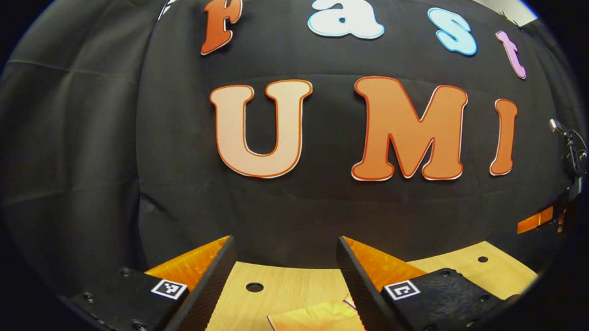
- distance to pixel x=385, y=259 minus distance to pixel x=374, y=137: -40.6 cm.
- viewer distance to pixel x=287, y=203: 62.1 cm.
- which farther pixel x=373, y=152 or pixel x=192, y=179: Pixel x=192, y=179.
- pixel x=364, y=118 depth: 51.3 cm.
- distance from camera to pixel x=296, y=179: 59.8 cm.
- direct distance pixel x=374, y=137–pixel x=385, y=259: 46.3 cm.
